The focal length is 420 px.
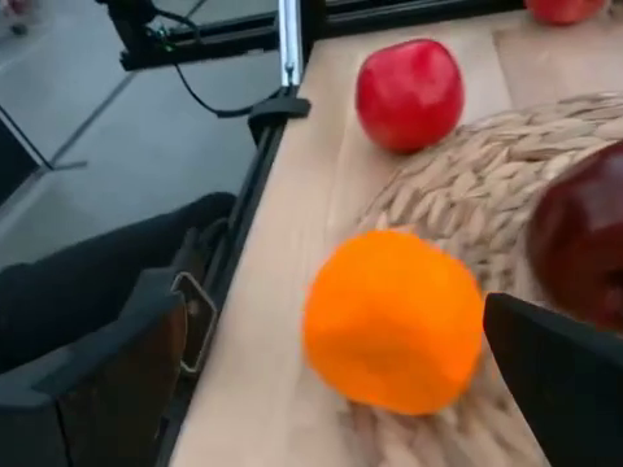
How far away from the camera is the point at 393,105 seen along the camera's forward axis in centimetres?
29.5

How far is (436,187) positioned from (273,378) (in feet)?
0.528

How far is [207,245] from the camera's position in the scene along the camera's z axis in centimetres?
27.6

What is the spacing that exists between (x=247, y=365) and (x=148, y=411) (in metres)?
0.153

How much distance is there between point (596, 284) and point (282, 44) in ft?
1.290

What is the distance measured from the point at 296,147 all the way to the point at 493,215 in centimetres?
18.0

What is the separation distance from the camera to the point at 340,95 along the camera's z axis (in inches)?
16.37

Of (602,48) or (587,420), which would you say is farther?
(602,48)

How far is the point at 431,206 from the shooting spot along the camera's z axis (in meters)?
0.272

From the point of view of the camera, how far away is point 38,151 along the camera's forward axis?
2.111 metres

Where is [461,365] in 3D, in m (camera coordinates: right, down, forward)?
(0.054, 0.047, 0.152)

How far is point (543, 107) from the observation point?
323mm

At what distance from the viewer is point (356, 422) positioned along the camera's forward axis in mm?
190

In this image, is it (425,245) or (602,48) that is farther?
(602,48)

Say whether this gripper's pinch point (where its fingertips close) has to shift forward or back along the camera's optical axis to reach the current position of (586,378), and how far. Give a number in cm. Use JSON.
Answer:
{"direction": "back", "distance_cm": 3.2}

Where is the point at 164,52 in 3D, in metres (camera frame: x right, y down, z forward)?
(-0.198, -0.243, 0.560)

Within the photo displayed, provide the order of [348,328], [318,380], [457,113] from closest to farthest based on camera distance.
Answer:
[348,328] → [318,380] → [457,113]

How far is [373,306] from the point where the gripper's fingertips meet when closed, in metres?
0.041

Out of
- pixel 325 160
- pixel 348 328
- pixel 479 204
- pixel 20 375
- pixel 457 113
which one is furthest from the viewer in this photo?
pixel 325 160

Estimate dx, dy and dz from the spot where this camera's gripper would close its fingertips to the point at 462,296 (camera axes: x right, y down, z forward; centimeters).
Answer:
(4.7, 0.4, 4.5)

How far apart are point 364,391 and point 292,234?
0.146m

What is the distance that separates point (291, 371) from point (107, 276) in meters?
0.382

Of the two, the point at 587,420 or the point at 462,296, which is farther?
the point at 462,296

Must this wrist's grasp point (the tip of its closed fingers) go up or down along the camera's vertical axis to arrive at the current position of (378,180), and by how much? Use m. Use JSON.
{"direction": "up", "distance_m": 0.058}

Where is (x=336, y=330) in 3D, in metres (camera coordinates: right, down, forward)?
(0.009, 0.035, 0.155)

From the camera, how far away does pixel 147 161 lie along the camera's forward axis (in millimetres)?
1918

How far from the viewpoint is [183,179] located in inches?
68.75
